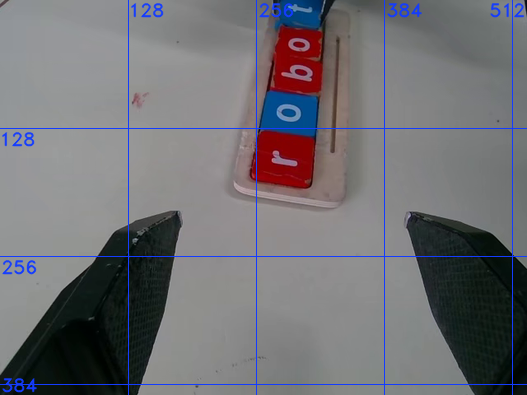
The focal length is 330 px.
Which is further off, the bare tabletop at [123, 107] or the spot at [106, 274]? the bare tabletop at [123, 107]
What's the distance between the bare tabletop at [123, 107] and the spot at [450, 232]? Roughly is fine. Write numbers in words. seven inches
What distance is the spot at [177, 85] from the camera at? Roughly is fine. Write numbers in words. eight inches
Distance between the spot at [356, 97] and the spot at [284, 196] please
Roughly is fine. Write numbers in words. three inches
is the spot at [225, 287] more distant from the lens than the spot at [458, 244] yes
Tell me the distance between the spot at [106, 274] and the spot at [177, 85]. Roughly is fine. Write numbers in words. seven inches
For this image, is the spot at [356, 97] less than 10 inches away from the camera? yes
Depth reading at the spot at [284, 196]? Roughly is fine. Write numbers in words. seven inches
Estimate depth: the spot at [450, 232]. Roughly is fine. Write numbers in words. three inches
